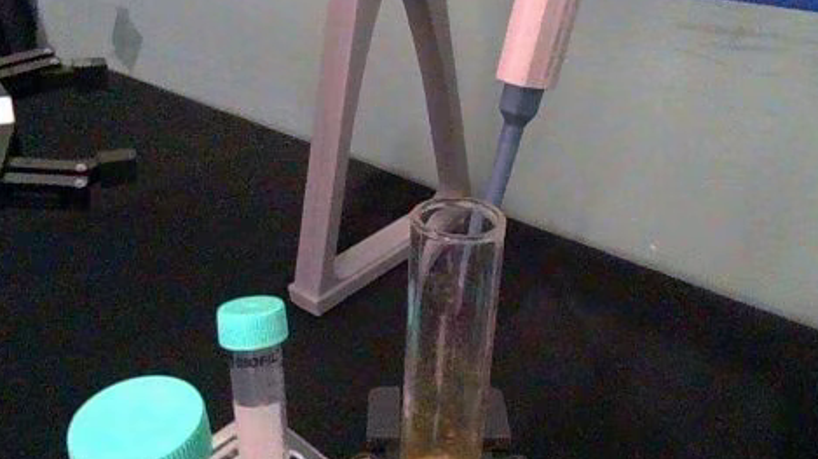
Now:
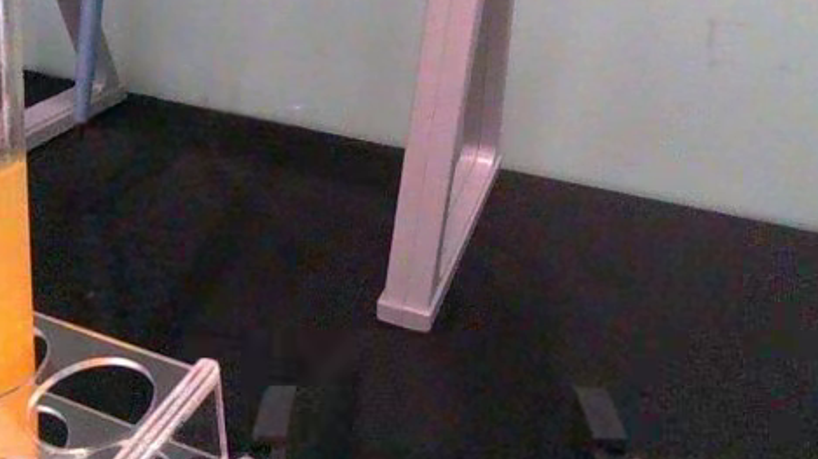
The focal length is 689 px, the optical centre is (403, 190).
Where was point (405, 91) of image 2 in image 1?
[791, 253]
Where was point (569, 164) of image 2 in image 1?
out of view
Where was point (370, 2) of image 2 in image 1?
[764, 155]
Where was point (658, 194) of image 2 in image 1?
out of view
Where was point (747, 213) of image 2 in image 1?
out of view
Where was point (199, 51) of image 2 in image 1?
[555, 176]
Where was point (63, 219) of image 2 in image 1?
hidden
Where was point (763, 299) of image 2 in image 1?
out of view
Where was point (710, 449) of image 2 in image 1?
out of view
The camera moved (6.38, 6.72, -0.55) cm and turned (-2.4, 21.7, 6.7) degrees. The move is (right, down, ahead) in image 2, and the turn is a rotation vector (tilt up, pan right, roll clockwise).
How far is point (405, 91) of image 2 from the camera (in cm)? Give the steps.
In image 1: (791, 253)
Lens distortion: small
With the camera's turn undone = (791, 253) rotated by (2.4, -21.7, -6.7) degrees = (498, 192)
Shift in y = 192 - 91 = 101 px
Pixels from centre = 192 - 190 = 2 px
Depth = (focal length * move down - pixels from centre * move ahead) / shift = (689 * 6.72 - 2 * (-0.55)) / 101 = (4630.08 - (-1.1)) / 101 = 4631.18 / 101 = 45.9 cm
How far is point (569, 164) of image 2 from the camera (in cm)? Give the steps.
In image 1: out of view, so can't triangulate
Estimated depth ≈ 44.4 cm
